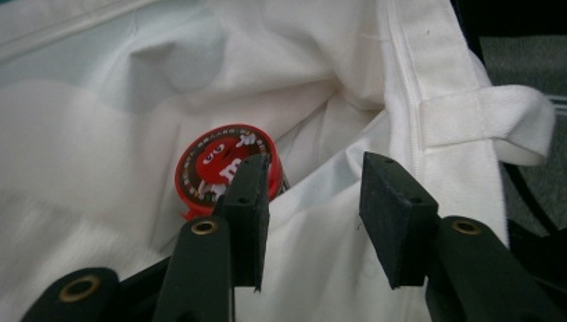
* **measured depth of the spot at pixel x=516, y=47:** 115.3 cm
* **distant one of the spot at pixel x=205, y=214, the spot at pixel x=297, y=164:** The spot at pixel x=297, y=164
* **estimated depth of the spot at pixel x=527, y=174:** 85.8 cm
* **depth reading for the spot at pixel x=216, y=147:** 18.8 cm
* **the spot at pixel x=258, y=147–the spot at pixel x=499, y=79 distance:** 123.2 cm
